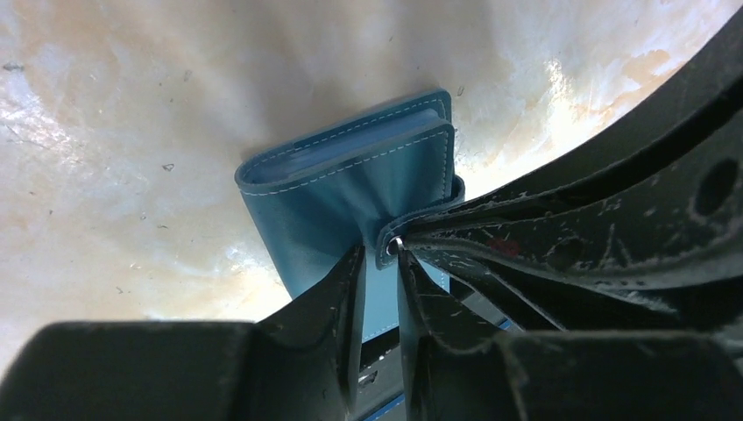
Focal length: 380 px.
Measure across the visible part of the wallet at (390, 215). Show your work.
Physical span ≈ 8.0 cm
Endpoints: (273, 263), (463, 186)
Span in pixels = √((463 − 273)² + (263 − 186)²) = 205 px
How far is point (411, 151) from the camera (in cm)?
12.7
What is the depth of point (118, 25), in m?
0.089
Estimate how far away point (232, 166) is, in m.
0.122
